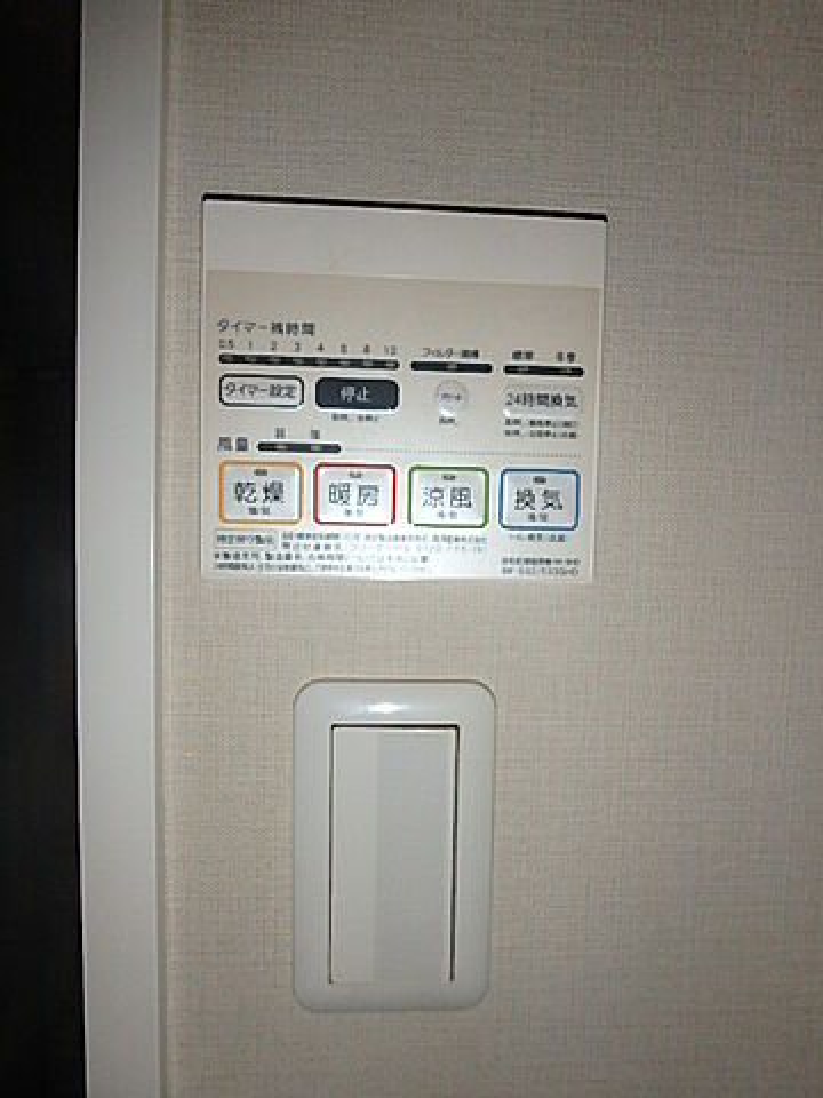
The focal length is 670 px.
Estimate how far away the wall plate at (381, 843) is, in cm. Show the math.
Edges: (394, 680), (394, 1010)
Physical span ≈ 11.3 cm
Span in the image = 1010 − 680 = 330 px
Depth = focal length × physical span ÷ span in the image = 670 × 11.3 ÷ 330 = 22.9 cm
